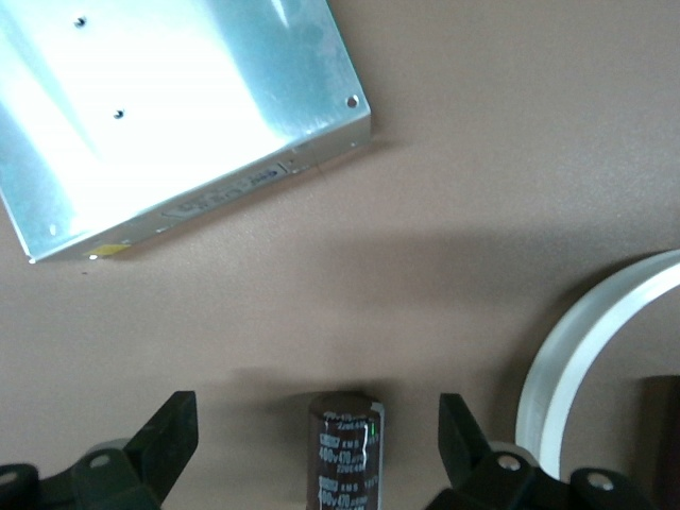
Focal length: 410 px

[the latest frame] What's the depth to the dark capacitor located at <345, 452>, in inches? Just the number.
5.8
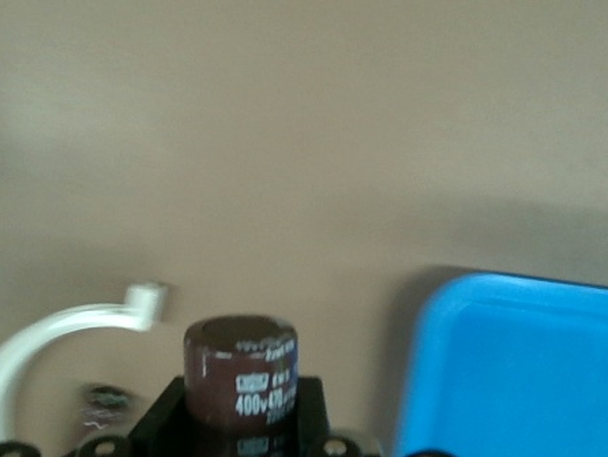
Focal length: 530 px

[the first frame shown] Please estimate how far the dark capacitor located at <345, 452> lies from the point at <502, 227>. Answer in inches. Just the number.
4.3
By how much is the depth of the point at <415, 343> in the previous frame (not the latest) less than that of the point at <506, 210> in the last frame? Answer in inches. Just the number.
6.1
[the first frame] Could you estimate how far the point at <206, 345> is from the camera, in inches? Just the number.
7.1
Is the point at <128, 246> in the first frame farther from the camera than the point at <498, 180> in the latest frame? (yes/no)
No
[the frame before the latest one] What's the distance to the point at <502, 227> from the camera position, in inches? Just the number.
6.8
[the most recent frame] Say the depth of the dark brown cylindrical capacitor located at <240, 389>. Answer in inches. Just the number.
4.9
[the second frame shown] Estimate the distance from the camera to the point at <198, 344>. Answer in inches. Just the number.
5.1
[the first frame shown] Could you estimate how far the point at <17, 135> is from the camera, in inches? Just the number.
5.5
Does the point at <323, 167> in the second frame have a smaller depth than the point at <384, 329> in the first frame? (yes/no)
No
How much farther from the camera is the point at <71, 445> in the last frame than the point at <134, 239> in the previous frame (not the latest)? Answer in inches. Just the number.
6.6
